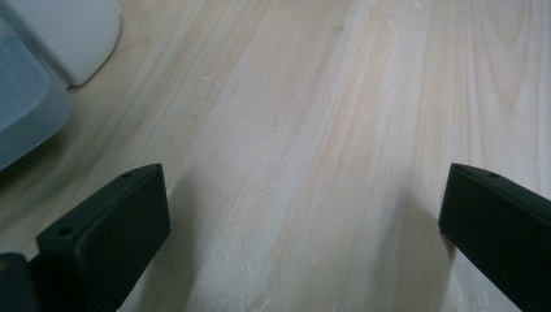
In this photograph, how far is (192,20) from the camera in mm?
141

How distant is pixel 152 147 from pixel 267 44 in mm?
71

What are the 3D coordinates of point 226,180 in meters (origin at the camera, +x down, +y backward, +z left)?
(0.009, -0.102, 0.017)

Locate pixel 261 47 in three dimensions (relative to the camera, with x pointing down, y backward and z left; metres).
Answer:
(-0.051, -0.133, 0.006)

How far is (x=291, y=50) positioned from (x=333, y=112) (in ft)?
0.129

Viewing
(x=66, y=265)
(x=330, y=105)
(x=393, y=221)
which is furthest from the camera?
(x=330, y=105)

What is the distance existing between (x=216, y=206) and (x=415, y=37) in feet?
0.403

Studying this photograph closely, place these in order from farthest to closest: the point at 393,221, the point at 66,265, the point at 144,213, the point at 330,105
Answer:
the point at 330,105 → the point at 393,221 → the point at 144,213 → the point at 66,265

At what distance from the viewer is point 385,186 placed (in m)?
0.101

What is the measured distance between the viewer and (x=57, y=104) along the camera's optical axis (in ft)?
0.276

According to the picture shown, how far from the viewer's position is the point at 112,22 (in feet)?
0.410

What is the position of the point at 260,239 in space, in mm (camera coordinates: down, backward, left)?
(28, -93, 4)

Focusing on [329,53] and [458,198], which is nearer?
[458,198]

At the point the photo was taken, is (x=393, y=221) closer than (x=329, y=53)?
Yes

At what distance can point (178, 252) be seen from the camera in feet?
0.298

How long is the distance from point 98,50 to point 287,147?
0.092 meters

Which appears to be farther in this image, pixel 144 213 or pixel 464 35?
pixel 464 35

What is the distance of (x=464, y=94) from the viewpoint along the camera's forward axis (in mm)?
120

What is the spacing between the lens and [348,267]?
8.9 cm

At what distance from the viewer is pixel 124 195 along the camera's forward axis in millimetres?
66

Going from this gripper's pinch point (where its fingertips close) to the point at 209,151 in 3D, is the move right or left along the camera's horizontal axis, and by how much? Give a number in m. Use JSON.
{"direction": "left", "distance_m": 0.035}

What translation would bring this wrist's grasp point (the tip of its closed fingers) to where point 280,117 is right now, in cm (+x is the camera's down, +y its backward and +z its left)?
(-2.2, -0.2, 0.8)

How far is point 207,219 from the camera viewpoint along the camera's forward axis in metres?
0.096

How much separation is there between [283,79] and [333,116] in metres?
0.028

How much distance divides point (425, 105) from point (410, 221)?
2.04 inches

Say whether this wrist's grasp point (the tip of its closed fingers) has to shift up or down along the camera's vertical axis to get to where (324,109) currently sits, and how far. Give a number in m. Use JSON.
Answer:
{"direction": "up", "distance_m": 0.026}

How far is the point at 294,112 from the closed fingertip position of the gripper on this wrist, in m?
0.025
